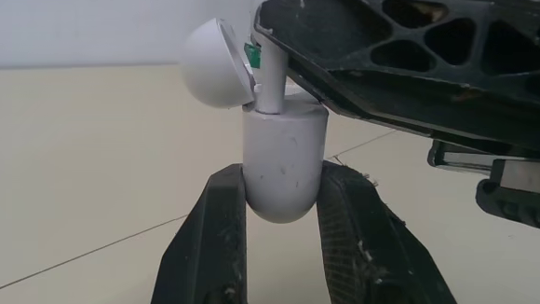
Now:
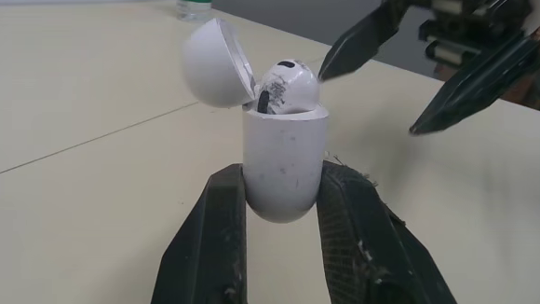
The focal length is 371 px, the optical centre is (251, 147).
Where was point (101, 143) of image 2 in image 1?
[151, 231]
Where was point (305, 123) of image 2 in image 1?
moved
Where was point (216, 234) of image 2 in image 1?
on the gripper
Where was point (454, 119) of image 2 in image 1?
moved
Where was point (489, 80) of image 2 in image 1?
moved
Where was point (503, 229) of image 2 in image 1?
out of view
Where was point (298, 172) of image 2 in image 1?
moved
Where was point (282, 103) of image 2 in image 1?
moved
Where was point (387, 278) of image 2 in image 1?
on the gripper
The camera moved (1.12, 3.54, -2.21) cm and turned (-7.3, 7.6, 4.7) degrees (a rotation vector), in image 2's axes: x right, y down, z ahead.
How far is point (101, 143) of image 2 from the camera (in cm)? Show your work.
Match in image 1: (151, 231)
Lens distortion: small
Without the rotation = (151, 231) rotated by (7.3, -7.6, -4.7) degrees = (104, 195)
Parallax in y = 195 − 143 = 52 px
Pixels from centre = 195 − 147 = 48 px
Depth = (focal length × move down − pixels from centre × move ahead) ÷ parallax = (371 × 3.54 − 48 × (-2.21)) ÷ 52 = (1313.34 − (-106.08)) ÷ 52 = 1419.42 ÷ 52 = 27.3 cm
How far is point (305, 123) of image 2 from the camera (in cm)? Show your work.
Match in image 1: it moved, so can't triangulate
Depth by eye ≈ 7.9 cm
